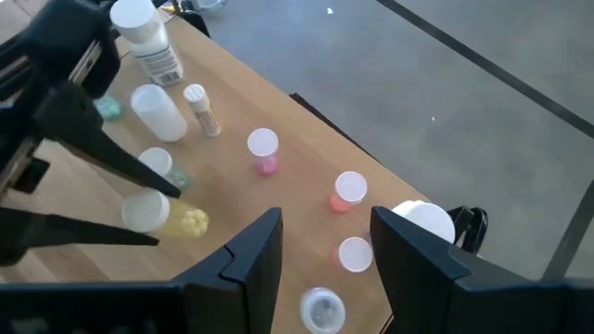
Question: What's the fingertip-to-target distance if the target is the white jar seen at <136, 21>?
A: 11 inches
B: 3 inches
C: 5 inches
D: 21 inches
Answer: A

Question: How far left or right of the fingertips is the white cap seen at <145, 209>?
A: left 5 inches
B: right 5 inches
Answer: A

Question: Looking down the gripper's axis, how far ahead of the tips is the white cap seen at <145, 209>?
A: 2 inches
B: 1 inch
C: 3 inches
Answer: C

